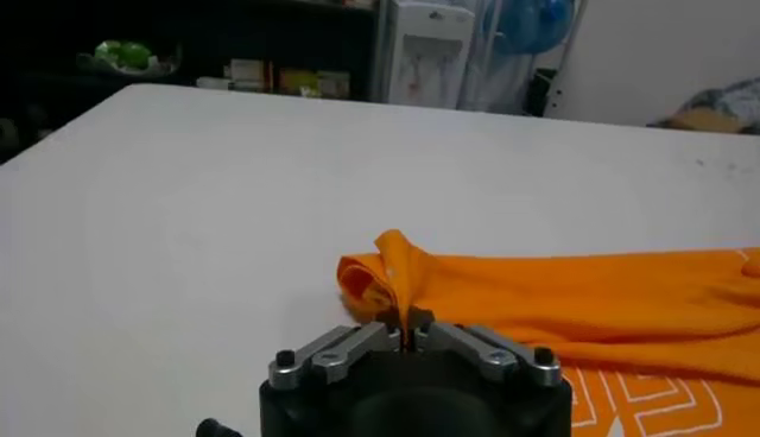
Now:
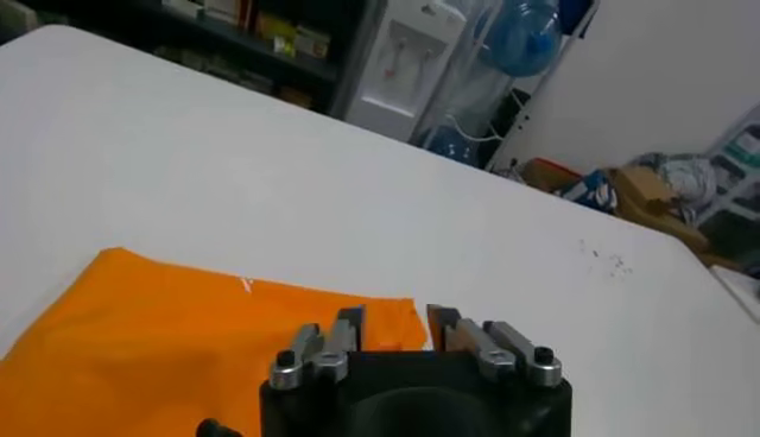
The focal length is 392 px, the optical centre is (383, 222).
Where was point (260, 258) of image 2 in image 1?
[376, 211]
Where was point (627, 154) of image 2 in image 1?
[673, 104]
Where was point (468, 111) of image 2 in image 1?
[497, 104]
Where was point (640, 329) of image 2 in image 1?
out of view
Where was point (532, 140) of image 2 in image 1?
[569, 113]
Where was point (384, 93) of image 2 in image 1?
[413, 107]
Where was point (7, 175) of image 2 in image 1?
[135, 186]
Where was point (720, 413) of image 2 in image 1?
out of view
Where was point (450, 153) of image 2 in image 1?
hidden
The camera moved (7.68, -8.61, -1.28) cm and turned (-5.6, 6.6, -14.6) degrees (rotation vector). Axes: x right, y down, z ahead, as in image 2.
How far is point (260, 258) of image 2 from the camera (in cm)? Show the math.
Match in image 1: (376, 211)
Lens distortion: small
Without the rotation = (376, 211) rotated by (5.6, -6.6, 14.6) degrees = (339, 165)
Disparity in y = 165 − 258 = -93 px
Pixels from centre = 165 − 222 = -57 px
Depth = (focal length × move down − pixels from centre × move ahead) / disparity = (392 × (-8.61) − (-57) × (-1.28)) / (-93) = (-3375.12 − 72.96) / (-93) = -3448.08 / (-93) = 37.1 cm
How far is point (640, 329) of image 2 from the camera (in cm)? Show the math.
Match in image 1: out of view, so can't triangulate
Depth by eye ≈ 54.1 cm
